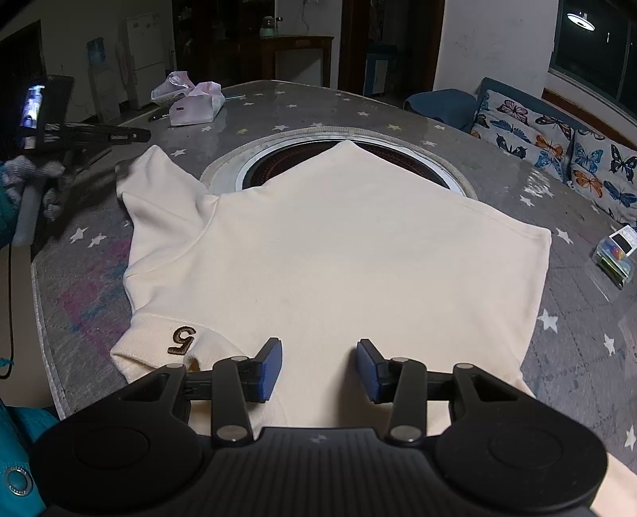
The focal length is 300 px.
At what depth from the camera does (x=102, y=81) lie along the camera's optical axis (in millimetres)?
2509

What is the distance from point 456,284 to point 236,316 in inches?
6.23

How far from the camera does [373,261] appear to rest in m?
0.221

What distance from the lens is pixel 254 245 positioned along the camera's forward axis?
0.227 meters

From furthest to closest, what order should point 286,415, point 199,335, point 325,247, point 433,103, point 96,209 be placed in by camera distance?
1. point 433,103
2. point 96,209
3. point 325,247
4. point 199,335
5. point 286,415

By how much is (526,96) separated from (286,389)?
2064 mm

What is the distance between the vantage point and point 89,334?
167 millimetres

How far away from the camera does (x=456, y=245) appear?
0.780ft

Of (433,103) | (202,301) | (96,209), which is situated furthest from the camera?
(433,103)

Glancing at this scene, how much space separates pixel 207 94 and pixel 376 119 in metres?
0.304

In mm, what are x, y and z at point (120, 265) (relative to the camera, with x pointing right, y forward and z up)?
(-172, 215, 9)

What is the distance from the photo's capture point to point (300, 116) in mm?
464

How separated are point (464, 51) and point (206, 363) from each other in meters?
2.265

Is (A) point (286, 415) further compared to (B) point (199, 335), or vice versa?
(B) point (199, 335)

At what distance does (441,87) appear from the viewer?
66.13 inches

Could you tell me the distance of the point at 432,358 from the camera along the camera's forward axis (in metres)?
0.162

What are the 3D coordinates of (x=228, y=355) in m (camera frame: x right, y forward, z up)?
(-0.050, 0.155, -0.044)

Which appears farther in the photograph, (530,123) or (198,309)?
(530,123)

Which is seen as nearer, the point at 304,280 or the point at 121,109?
the point at 304,280

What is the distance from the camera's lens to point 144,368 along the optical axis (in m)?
0.143

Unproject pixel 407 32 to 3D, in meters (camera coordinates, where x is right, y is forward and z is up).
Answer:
(1.164, 2.767, 3.202)

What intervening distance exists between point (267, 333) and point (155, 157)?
276 mm

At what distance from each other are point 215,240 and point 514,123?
5.965 feet
